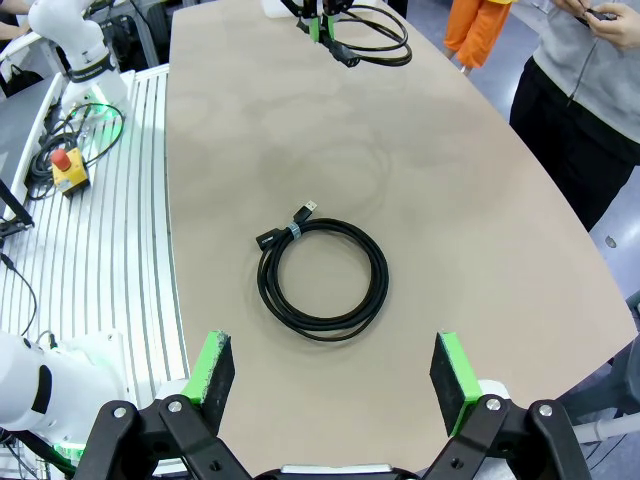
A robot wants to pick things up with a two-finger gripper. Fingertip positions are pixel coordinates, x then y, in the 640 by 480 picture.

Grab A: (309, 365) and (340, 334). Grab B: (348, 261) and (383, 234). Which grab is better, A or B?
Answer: B

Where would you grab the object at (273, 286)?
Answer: [[251, 271], [287, 273]]

